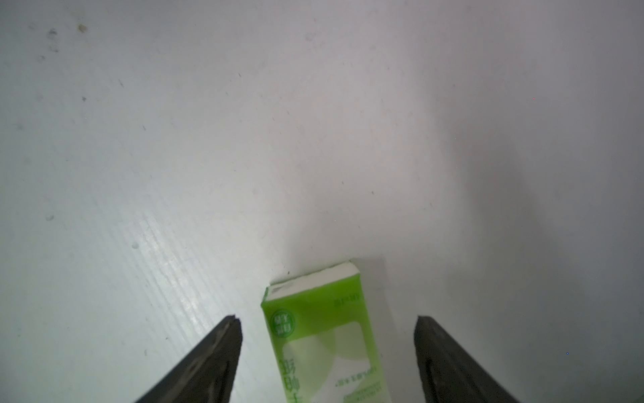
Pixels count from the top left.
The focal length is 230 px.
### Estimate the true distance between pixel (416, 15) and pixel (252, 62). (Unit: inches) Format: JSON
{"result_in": 4}

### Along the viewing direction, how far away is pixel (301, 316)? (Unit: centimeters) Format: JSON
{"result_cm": 11}

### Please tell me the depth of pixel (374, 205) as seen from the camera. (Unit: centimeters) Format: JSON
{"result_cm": 14}

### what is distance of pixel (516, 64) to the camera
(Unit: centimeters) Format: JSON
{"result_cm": 15}

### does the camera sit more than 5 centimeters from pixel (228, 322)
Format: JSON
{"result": true}

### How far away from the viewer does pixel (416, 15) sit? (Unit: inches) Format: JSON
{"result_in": 6}

